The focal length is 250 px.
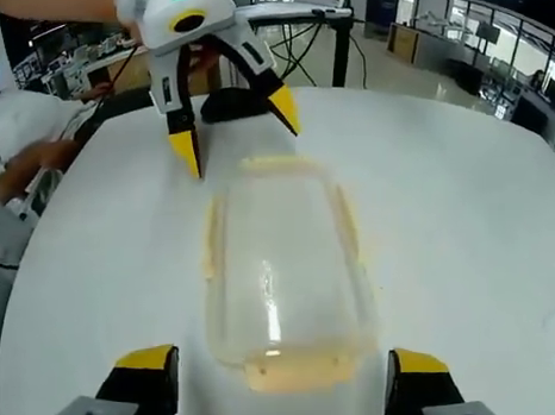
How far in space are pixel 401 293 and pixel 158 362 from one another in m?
0.16

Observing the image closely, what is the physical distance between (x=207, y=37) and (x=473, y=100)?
4.33 meters

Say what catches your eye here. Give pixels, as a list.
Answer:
- seated person (8, 127)

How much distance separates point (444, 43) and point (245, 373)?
510.2 centimetres

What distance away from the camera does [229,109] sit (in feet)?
1.05

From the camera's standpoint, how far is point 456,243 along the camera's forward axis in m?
0.19

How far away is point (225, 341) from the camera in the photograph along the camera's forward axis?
141 millimetres

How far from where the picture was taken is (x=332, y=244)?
0.19 meters

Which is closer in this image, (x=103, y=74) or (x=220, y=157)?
(x=220, y=157)

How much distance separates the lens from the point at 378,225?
0.669ft

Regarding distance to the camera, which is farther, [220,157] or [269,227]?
[220,157]

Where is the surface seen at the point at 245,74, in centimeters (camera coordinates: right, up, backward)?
(-2.8, 12.2, -20.5)

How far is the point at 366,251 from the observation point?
0.19m

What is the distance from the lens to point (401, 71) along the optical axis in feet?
10.15

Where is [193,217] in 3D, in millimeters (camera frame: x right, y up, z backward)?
(-74, -8, -214)

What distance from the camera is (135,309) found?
0.15 meters

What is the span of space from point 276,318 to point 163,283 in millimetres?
89
